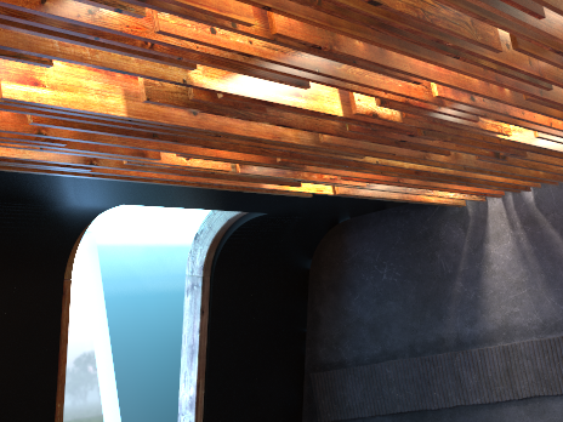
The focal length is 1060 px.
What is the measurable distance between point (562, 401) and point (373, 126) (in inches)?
168

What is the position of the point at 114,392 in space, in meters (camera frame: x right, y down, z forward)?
(-1.47, 1.59, 9.39)

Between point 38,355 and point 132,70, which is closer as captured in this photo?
point 132,70

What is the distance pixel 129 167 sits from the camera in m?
5.47

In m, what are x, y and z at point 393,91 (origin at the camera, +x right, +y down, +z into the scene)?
(0.50, -0.54, 4.85)

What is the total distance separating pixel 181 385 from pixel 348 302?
1.89 meters

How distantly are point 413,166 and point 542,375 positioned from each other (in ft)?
9.19

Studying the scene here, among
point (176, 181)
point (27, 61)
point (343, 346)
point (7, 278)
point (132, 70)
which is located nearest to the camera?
point (27, 61)

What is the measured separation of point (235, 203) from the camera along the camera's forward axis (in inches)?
309

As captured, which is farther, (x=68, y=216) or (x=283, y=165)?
(x=68, y=216)

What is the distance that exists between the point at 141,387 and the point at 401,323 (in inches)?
94.1

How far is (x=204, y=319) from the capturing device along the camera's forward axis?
8862mm

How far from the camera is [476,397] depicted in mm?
9259

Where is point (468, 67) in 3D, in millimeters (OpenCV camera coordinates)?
(808, -628, 4706)

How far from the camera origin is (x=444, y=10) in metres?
4.05

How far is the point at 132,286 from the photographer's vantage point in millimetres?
9863

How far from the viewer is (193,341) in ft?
29.0

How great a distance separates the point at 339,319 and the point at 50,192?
4311mm

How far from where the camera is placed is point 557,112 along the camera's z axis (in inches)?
238

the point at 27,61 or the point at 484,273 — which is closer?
the point at 27,61

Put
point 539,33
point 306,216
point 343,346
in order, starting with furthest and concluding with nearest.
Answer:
point 343,346
point 306,216
point 539,33

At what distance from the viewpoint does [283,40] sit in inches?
150

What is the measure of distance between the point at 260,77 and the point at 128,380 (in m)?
5.85
